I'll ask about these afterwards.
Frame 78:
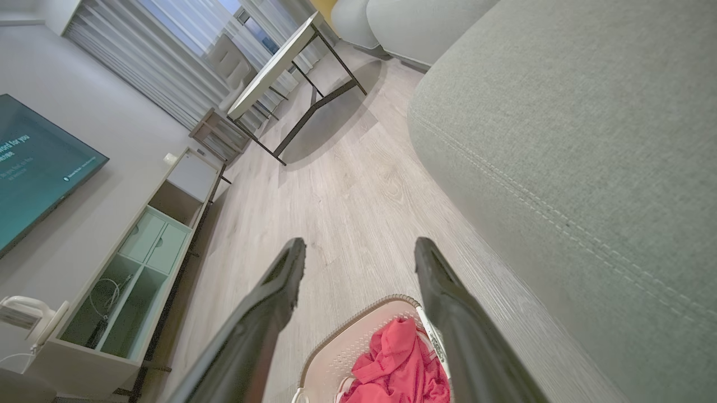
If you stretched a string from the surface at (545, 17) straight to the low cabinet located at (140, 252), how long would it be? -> 199 centimeters
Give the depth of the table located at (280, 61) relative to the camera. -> 155 centimeters
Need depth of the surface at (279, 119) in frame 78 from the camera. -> 296 centimeters
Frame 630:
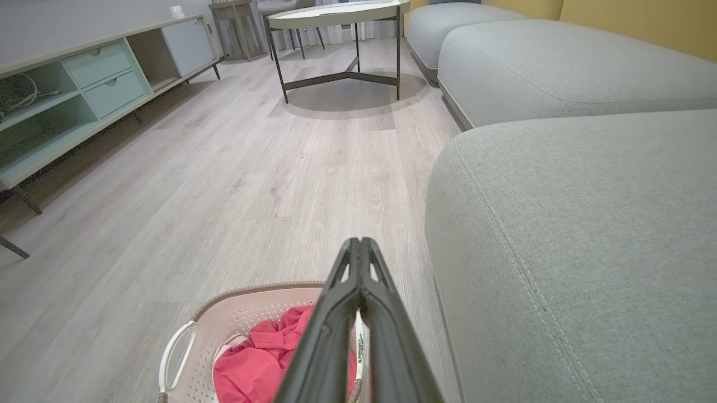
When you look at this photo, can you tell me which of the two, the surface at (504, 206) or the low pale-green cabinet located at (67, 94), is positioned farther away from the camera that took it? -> the low pale-green cabinet located at (67, 94)
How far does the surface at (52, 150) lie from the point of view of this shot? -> 115 centimeters
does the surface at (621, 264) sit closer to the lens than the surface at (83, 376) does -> yes
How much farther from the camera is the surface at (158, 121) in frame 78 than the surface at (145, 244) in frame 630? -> 245 centimeters
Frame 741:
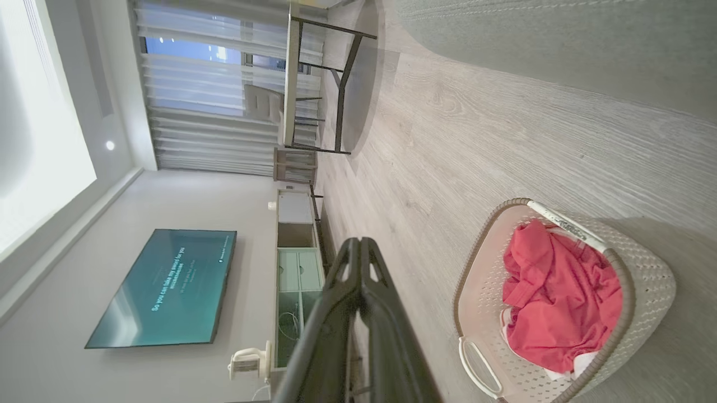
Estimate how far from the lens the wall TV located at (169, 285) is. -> 220 centimeters
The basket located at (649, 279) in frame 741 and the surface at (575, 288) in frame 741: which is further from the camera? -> the surface at (575, 288) in frame 741
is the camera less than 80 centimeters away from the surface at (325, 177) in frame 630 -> no
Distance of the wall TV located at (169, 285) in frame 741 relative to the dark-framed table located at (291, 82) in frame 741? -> 189 centimeters
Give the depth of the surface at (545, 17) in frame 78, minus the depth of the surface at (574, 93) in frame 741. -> -14 centimeters
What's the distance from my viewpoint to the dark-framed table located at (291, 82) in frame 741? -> 157 centimeters
